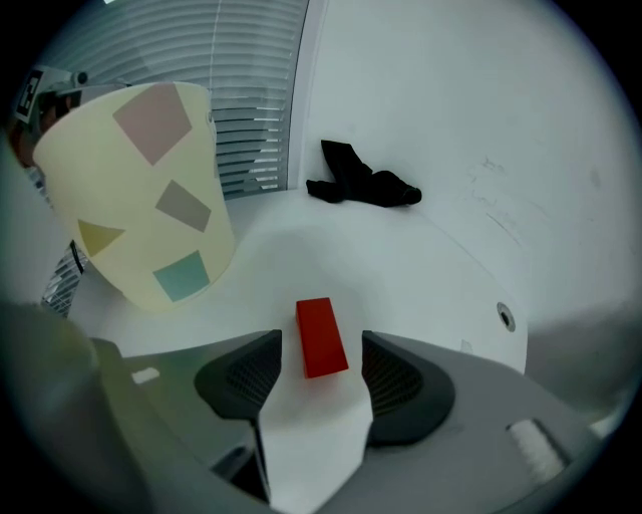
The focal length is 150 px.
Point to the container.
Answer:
[139,191]

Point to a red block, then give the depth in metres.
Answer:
(322, 337), 0.105 metres

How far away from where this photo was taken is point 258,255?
0.195 metres

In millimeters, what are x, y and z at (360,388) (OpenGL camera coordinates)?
(33, -116, -104)

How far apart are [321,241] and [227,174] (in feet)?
0.868

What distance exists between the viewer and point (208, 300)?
139mm

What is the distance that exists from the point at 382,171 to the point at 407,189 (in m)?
0.116

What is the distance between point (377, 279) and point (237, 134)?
38.6cm

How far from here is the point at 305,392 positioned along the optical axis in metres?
0.098

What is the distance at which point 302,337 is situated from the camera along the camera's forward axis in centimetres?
10.4

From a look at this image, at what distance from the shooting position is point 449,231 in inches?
12.66

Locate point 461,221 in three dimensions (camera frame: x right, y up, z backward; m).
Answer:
(0.341, 0.080, -0.287)

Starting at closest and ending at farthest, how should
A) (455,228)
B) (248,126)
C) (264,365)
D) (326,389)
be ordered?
(264,365), (326,389), (248,126), (455,228)

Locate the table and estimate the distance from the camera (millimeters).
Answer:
[430,270], 220 millimeters

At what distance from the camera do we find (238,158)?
0.275m

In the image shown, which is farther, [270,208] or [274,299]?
[270,208]

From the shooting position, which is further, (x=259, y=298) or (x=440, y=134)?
(x=440, y=134)

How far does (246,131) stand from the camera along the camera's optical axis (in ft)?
0.822

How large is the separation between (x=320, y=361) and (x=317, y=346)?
0.036 ft

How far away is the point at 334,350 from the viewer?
0.325 feet

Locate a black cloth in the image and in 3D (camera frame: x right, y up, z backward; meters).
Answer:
[360, 185], at (0.100, 0.179, -0.367)
